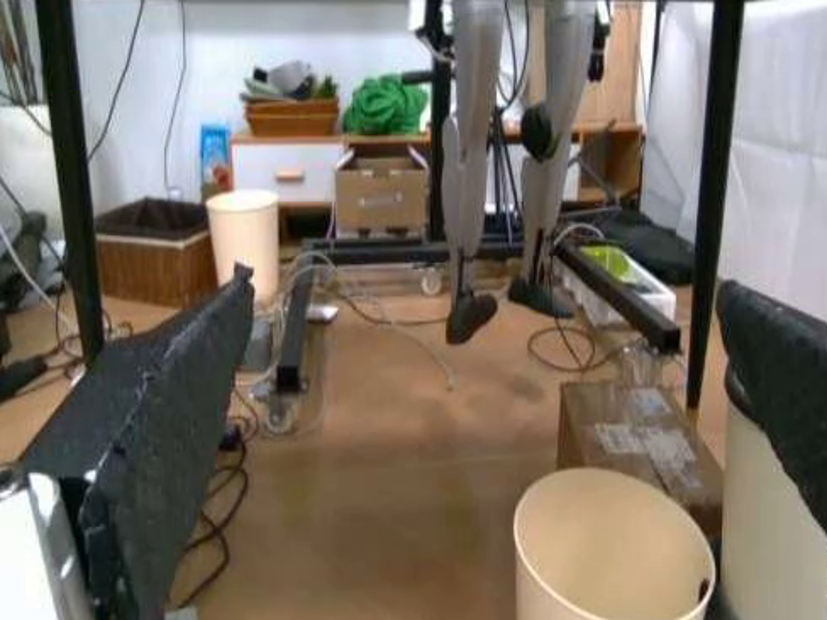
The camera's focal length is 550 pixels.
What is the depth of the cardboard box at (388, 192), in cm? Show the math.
Real size ≈ 34.8 cm
Edge pixels: (336, 192), (426, 192)
Size in the image = 426 − 336 = 90 px
Depth = focal length × real size / size in the image = 550 × 34.8 / 90 = 212.7 cm
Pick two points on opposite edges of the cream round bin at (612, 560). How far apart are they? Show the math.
Real size ≈ 22.8 cm
Edge pixels: (516, 560), (714, 560)
Size in the image = 714 − 516 = 198 px
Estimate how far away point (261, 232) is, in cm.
186.8
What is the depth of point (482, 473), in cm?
118.8
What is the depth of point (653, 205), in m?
2.396
